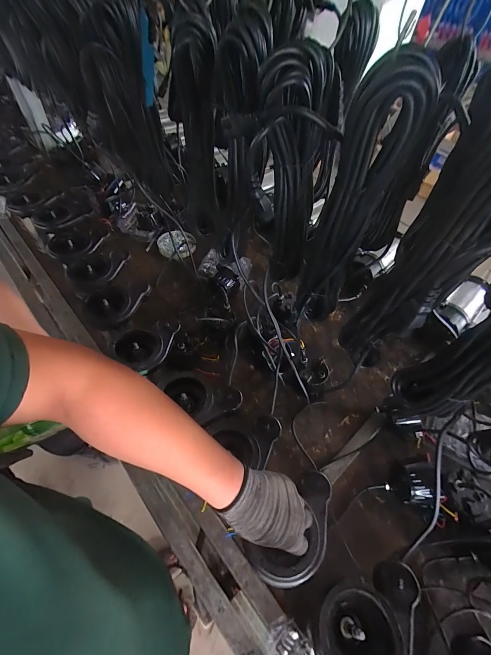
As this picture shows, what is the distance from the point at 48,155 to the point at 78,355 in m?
1.583

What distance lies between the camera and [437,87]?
240 mm

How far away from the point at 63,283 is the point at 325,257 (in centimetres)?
92.2

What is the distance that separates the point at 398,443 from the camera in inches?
29.49

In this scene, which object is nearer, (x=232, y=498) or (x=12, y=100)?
(x=232, y=498)

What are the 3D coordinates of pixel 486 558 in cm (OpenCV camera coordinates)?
(47.0, 45.0, 57.8)

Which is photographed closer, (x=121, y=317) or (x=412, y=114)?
(x=412, y=114)

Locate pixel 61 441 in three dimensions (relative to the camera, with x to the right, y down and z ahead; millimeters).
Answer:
(-762, 473, 1231)

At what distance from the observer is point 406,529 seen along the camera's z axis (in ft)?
2.077

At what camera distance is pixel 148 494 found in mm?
628

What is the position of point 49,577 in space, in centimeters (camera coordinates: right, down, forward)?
(-14.4, 18.4, 21.9)

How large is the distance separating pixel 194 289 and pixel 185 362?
1.079 ft

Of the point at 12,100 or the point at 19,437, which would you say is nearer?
the point at 19,437

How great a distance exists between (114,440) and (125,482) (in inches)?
47.44

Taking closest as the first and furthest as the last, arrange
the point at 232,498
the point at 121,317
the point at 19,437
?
the point at 232,498 < the point at 19,437 < the point at 121,317

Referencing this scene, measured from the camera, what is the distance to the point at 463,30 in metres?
0.448

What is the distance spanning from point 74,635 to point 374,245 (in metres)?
0.757

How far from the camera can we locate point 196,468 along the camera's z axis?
376 millimetres

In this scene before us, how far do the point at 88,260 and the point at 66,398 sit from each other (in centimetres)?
58.0

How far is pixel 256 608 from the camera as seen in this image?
0.538 meters

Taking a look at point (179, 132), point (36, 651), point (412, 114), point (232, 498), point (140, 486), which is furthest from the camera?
point (179, 132)

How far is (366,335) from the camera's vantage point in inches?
15.73

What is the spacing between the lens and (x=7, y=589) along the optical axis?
0.634 feet
